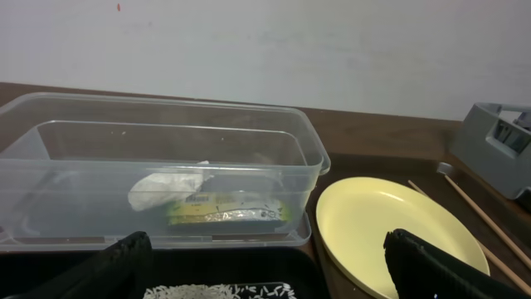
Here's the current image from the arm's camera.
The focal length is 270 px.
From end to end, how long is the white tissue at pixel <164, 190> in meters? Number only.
0.073
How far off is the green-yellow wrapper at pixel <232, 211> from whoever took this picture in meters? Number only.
0.277
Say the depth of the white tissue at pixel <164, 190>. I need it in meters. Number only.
0.247
